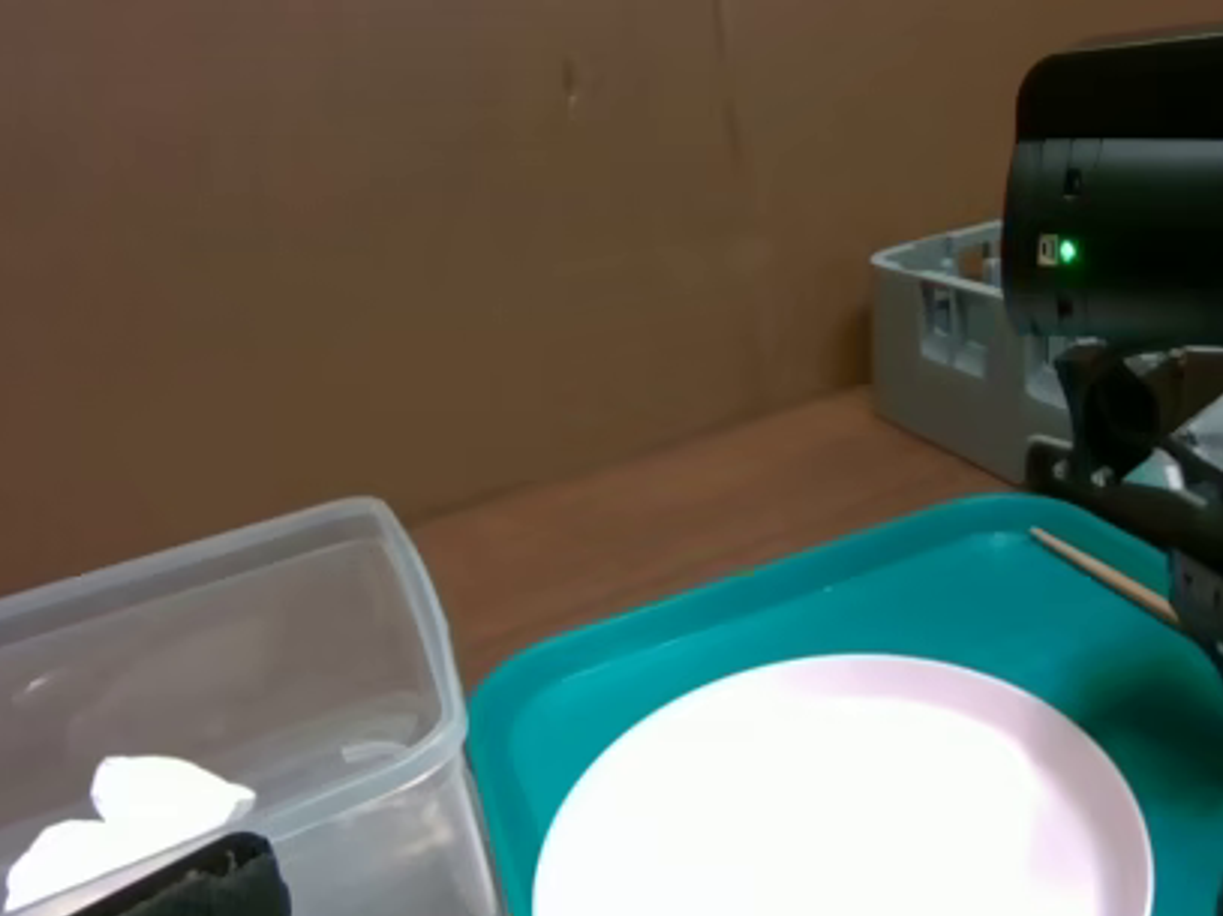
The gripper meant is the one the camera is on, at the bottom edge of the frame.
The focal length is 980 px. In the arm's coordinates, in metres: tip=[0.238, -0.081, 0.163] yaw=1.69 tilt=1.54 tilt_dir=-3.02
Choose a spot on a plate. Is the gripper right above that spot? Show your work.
Plate: at (845, 875)
Spot straight below the gripper: below the image
Gap right in the image: about 0.009 m
Gap up in the image: about 0.155 m
Image right, in the arm's axes = (cos(yaw), sin(yaw)) = (cos(1.69), sin(1.69)) = (-0.119, 0.993)
Image up, in the arm's axes = (-sin(yaw), cos(yaw)) = (-0.993, -0.119)
Move = gap right * image right + gap up * image up = 0.009 * (-0.119, 0.993) + 0.155 * (-0.993, -0.119) = (-0.155, -0.010) m
Target = tip + move = (0.238, -0.081) + (-0.155, -0.010) = (0.083, -0.091) m
Distance to move = sqrt((-0.155)^2 + (-0.010)^2) = 0.155 m
Lined up (within 0.02 m)? 0.155 >= 0.02, so no
